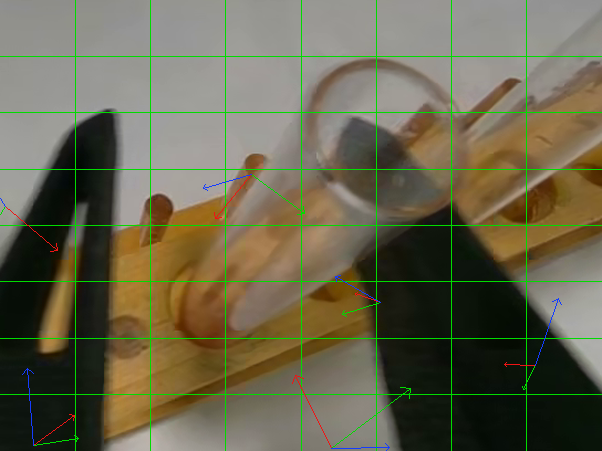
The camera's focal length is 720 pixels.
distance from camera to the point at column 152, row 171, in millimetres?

266 millimetres

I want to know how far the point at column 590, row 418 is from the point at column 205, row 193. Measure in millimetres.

203 millimetres

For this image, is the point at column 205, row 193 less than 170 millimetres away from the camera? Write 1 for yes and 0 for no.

0

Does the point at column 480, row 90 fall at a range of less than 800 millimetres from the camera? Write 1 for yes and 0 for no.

1

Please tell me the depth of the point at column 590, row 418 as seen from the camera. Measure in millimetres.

78 millimetres

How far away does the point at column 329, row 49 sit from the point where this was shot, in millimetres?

307 millimetres

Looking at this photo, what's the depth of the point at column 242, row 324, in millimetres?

149 millimetres

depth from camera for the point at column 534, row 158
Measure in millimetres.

155 millimetres

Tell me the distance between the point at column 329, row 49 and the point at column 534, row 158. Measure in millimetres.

167 millimetres

